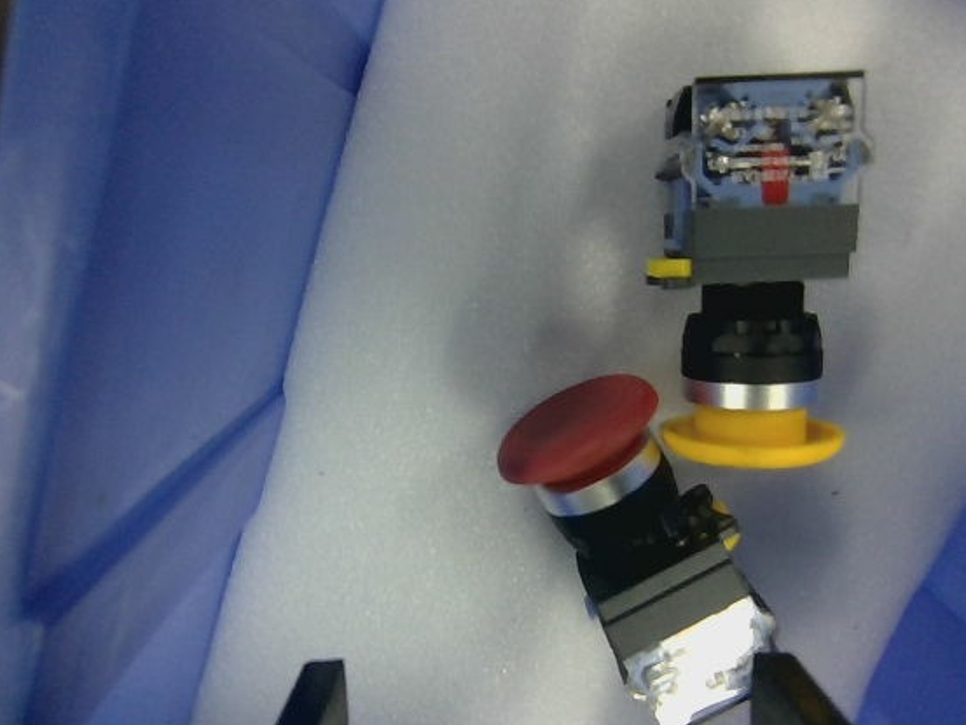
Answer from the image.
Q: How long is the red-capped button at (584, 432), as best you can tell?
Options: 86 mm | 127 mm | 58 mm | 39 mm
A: 39 mm
